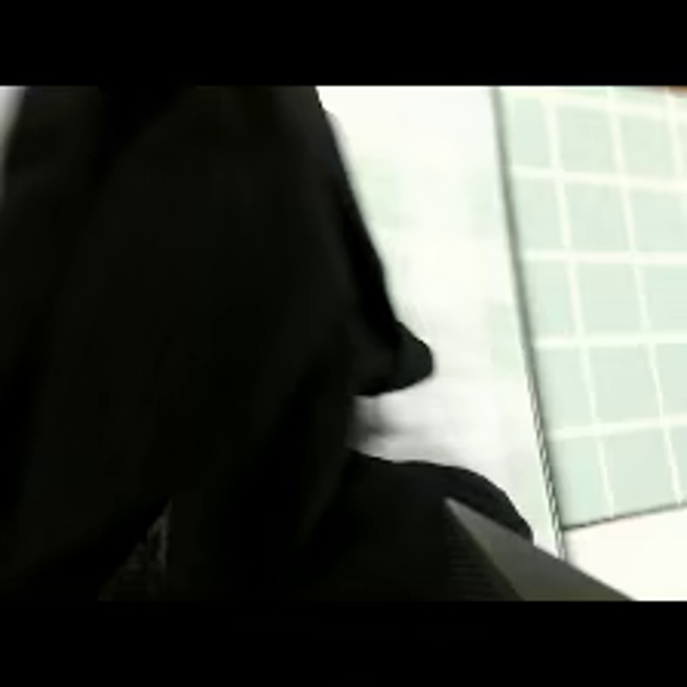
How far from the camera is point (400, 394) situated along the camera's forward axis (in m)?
0.312

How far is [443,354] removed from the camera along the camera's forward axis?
1.060 ft

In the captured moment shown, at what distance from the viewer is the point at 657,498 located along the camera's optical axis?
1.195 feet

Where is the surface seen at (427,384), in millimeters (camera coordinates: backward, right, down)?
(-318, 59, 1)

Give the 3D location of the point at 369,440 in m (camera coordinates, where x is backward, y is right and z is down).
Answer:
(-0.302, 0.031, 0.025)

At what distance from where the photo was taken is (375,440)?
30.3cm

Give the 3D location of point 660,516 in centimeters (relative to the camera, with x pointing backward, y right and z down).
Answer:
(-36.6, 18.8, 7.0)

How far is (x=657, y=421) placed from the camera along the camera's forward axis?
14.68 inches

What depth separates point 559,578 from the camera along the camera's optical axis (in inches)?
5.58

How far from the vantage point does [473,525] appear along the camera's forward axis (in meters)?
0.169

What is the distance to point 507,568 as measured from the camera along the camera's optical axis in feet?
0.477

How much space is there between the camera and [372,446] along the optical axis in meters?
0.302

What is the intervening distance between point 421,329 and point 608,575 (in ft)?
0.510
